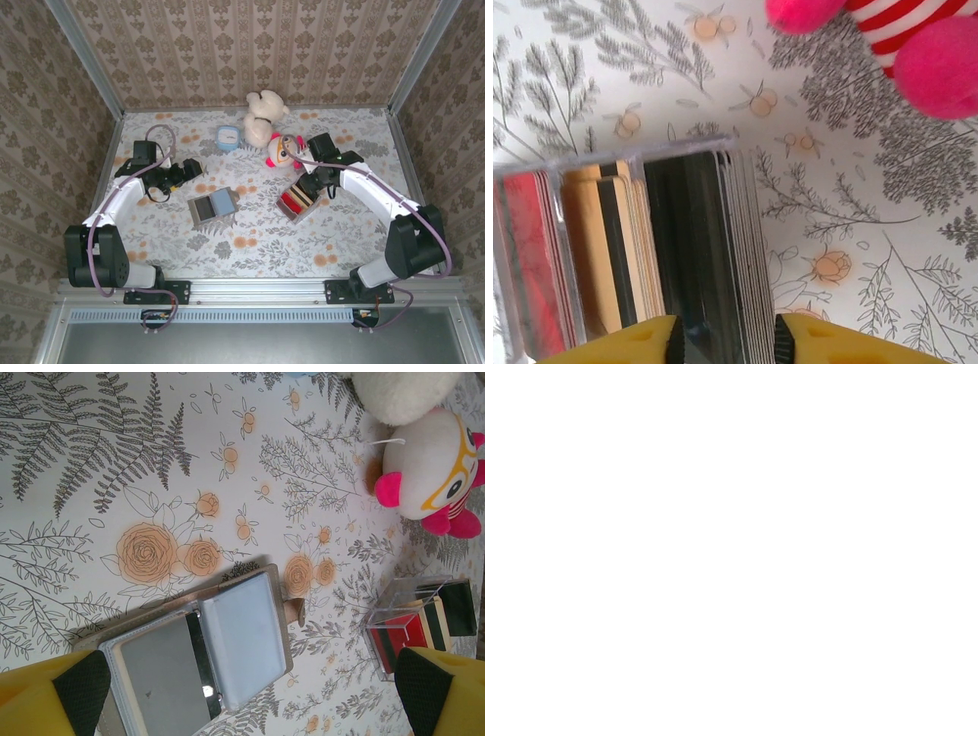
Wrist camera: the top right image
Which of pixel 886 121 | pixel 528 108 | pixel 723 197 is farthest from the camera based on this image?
pixel 886 121

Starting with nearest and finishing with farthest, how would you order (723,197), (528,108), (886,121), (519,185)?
(723,197)
(519,185)
(528,108)
(886,121)

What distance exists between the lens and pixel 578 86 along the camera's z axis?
18.6 cm

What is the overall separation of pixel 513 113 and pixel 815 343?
178 millimetres

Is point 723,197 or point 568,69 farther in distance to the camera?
point 568,69

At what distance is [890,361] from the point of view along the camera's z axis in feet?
0.221

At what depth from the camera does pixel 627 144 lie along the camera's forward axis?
19.0cm

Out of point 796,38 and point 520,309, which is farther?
point 796,38

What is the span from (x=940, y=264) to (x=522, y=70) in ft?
0.792

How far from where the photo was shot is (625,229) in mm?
135

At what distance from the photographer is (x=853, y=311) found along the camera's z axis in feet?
0.681

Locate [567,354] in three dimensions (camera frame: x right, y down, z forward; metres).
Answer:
(-0.031, 0.032, 0.069)

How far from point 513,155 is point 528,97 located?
2.9 cm

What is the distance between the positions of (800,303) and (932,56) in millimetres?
133

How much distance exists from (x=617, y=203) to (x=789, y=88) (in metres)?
0.109

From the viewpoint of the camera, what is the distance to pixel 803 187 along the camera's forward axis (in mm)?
201

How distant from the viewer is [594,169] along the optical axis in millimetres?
140

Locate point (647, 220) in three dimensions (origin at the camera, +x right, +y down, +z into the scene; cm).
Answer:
(-3.1, 1.4, 13.4)

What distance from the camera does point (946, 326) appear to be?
0.214 m

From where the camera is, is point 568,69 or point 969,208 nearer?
point 568,69

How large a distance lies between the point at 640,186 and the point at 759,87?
0.302ft

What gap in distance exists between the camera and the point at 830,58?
19.9 cm

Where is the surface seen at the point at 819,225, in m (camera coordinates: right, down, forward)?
(0.045, 0.023, 0.203)
